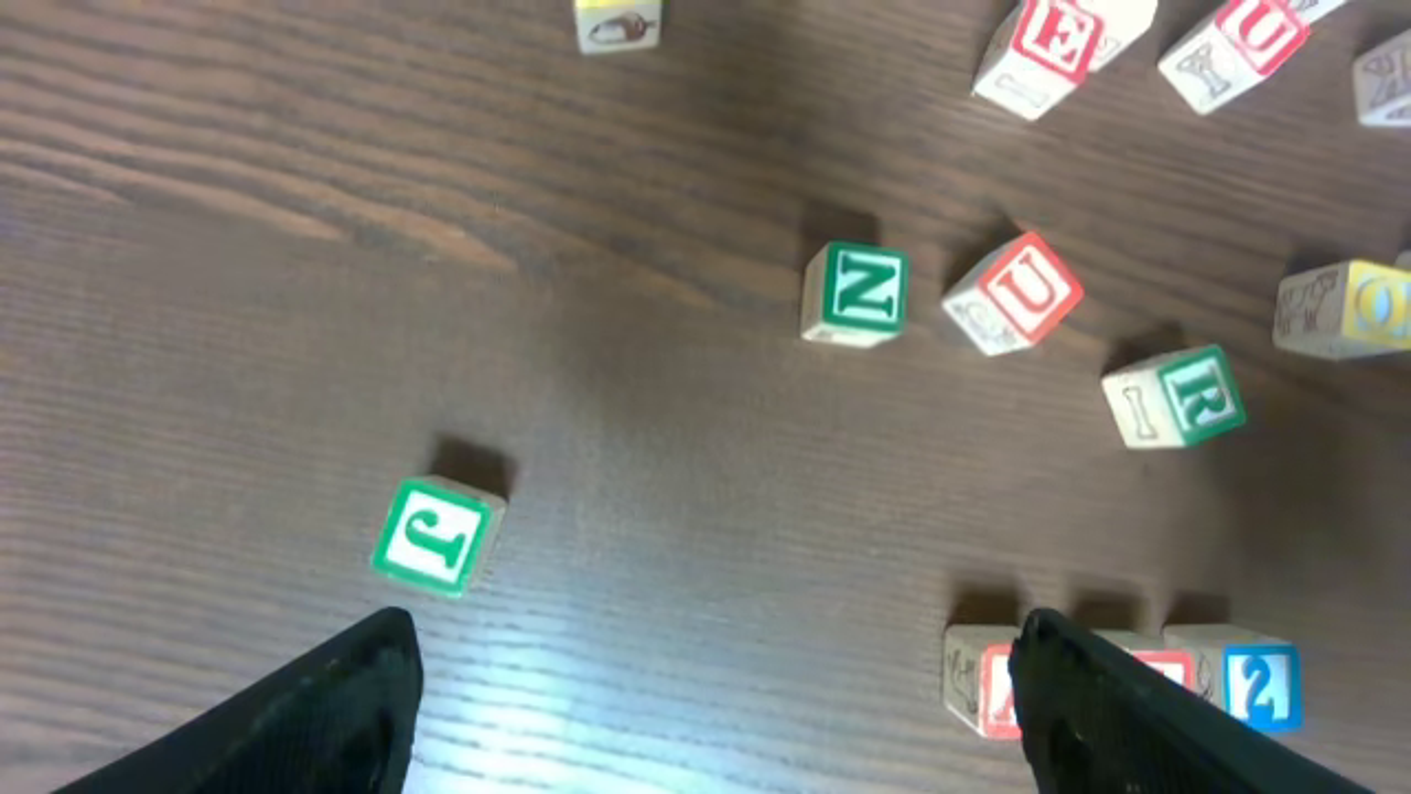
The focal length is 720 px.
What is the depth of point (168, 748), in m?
0.062
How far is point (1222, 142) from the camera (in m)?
0.299
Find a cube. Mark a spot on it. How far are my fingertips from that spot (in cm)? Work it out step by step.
Where the fingertips would meet: pixel (703, 651), depth ≈ 9.5 cm
Cube: pixel (1017, 296), depth ≈ 25.1 cm
Forward = object depth - fingertip depth = 25.1 - 9.5 = 15.6 cm
Right of the fingertips ≈ 10.9 cm
Down from the fingertips ≈ -6.9 cm
Straight-line distance = √(forward² + right² + down²) = √(15.6² + 10.9² + (-6.9)²) = 20.2 cm
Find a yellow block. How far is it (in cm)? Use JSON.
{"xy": [1379, 285], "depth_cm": 26.7}
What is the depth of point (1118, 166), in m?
0.292
